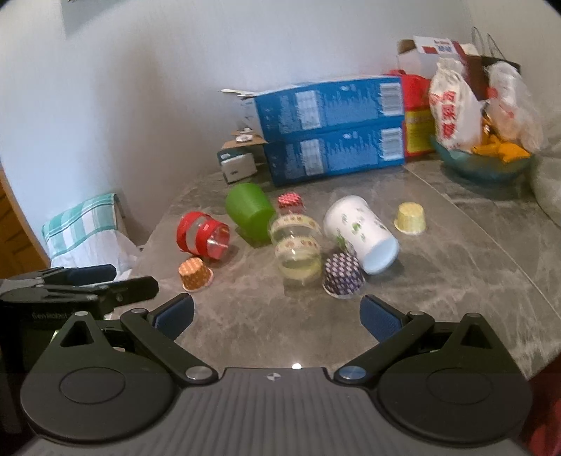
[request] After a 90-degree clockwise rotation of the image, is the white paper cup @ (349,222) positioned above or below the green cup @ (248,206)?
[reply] Below
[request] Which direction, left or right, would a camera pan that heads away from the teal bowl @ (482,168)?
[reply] Left
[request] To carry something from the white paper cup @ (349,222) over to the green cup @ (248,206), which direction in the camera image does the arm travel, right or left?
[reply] Left
